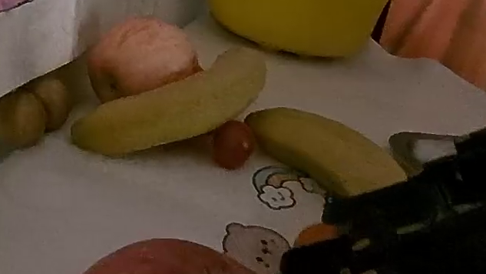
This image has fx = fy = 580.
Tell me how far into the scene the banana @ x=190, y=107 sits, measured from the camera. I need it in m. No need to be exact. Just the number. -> 0.30
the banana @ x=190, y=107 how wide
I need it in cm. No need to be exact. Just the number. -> 3
